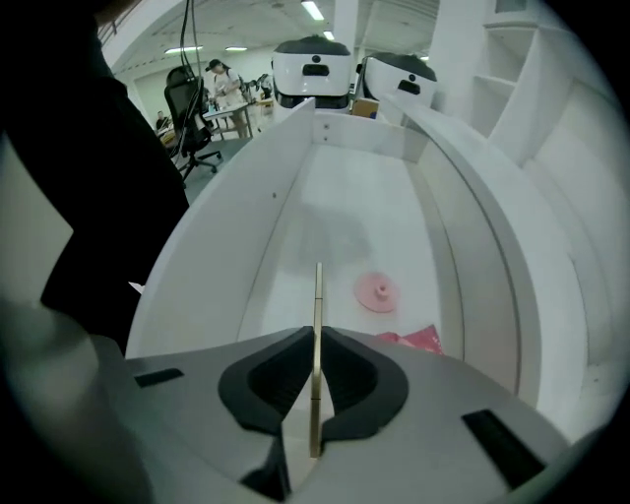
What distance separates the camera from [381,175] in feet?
0.914

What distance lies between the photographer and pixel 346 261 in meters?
0.185

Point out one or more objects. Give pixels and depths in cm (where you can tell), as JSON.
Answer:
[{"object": "drawer", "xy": [345, 197], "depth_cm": 24.0}, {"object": "packet", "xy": [418, 339], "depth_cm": 12.9}, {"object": "disc", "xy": [377, 291], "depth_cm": 16.2}, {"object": "thin flat card", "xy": [317, 295]}]

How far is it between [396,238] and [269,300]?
0.632 ft

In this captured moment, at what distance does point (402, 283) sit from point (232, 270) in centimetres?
19.4

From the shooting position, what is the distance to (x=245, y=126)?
183.6cm

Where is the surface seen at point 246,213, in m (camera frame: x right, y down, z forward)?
(-0.068, -0.038, 0.133)

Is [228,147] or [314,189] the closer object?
[314,189]

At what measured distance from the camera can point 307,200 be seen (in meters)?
0.234

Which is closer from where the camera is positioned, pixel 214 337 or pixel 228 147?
pixel 214 337

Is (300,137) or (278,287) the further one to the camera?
(300,137)

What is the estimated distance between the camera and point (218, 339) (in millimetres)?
108

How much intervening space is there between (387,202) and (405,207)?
35 millimetres

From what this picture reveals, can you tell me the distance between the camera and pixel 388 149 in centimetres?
30.9

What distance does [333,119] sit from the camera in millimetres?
279

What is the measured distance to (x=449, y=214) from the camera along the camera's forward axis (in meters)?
0.207

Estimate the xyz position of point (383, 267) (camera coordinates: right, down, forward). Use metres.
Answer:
(0.087, 0.019, 0.183)

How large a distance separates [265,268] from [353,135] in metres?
0.363
